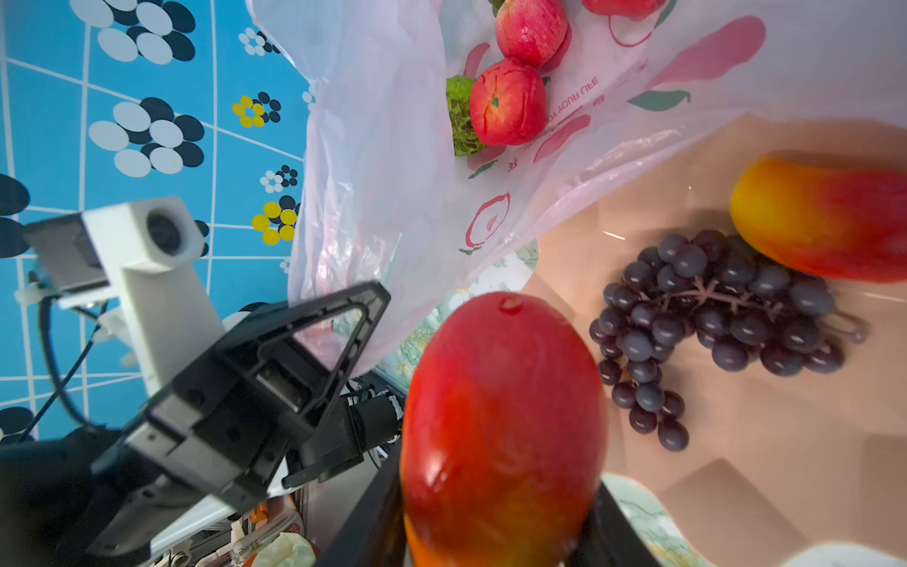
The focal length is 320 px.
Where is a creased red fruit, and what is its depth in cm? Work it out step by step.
Position in the image: (508, 89)
Endpoints: (470, 101), (545, 101)
Apparent size = 545 - 470 = 75 px
Real size: about 6.5 cm
Distance = focal length * real size / apparent size = 320 * 6.5 / 75 = 27.7 cm
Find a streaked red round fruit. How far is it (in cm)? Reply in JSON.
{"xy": [505, 430], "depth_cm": 6.0}
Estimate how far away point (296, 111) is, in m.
0.59
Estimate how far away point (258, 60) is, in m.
0.54
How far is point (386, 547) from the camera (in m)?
0.07
